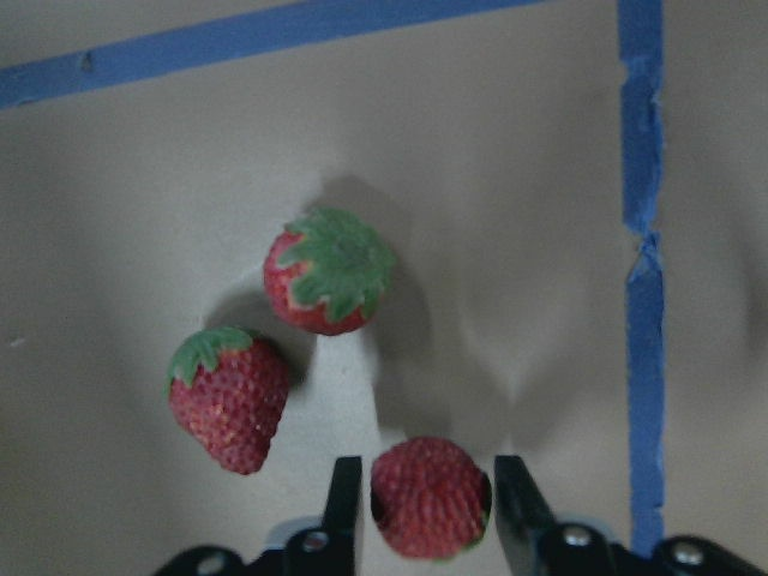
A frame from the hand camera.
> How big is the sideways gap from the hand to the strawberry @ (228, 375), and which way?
Left by 5.2 centimetres.
